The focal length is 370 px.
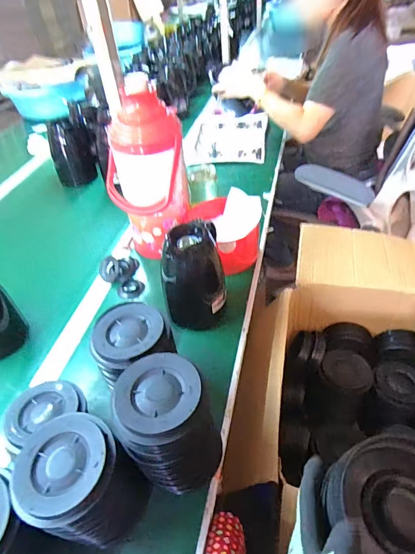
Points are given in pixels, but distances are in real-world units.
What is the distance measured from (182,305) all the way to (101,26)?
22.55 inches

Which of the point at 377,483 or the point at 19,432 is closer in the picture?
the point at 377,483

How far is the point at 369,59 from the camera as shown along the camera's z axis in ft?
3.67

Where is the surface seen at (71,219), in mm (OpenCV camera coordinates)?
(-486, -204, 1331)

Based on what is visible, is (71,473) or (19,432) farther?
(19,432)

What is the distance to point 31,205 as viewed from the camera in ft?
3.90

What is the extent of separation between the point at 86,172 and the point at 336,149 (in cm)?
85.8

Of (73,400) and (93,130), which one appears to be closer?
(73,400)

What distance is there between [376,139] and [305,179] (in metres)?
0.32

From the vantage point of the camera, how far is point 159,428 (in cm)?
44.0

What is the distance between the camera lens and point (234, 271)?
0.86 m

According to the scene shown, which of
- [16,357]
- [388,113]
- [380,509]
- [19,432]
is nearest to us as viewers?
[380,509]

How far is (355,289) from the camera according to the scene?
876 millimetres

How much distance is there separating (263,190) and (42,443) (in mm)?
913

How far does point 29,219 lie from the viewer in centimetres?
118.3

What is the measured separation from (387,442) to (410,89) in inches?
91.86

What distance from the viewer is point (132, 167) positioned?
79.4cm

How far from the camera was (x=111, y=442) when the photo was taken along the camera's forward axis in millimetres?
455

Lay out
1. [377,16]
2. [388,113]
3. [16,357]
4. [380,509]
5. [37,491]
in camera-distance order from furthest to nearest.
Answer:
[388,113], [377,16], [16,357], [37,491], [380,509]

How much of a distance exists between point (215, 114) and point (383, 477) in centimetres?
149.4

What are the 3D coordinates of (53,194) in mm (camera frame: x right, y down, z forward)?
(-518, -278, 1256)

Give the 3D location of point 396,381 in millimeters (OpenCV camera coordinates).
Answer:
(437, 242, 870)

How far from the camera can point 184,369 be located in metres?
0.48
